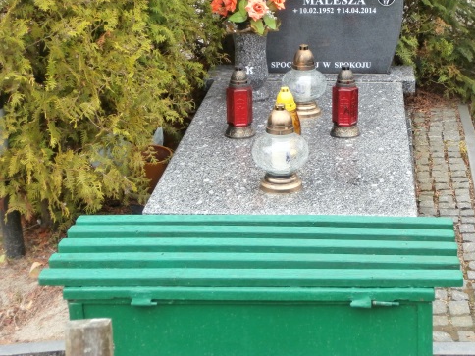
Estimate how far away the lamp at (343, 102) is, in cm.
394.4
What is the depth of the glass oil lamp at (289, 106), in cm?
386.6
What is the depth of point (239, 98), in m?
3.887
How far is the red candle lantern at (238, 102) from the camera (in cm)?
394.4
